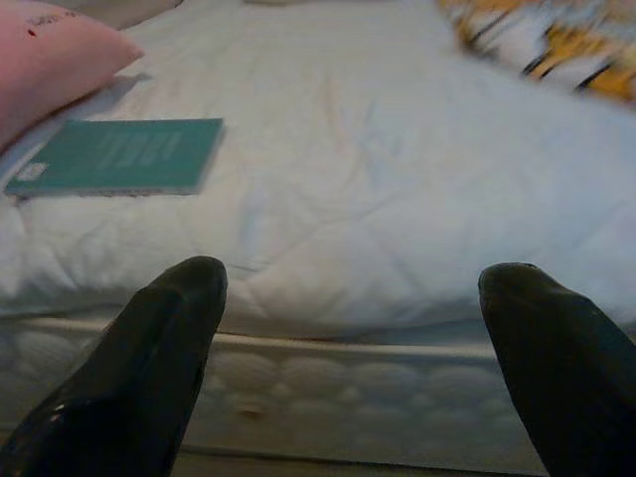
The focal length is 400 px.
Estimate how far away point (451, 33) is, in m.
0.87
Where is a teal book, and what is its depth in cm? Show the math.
Position in the image: (118, 157)
Edge pixels: (27, 161), (213, 154)
Apparent size = sqrt((213 - 27)^2 + (161 - 154)^2) = 186 px
Actual size: about 21.8 cm
Distance = focal length * actual size / apparent size = 400 * 21.8 / 186 = 46.9 cm
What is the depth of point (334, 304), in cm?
36.6
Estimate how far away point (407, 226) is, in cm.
38.5
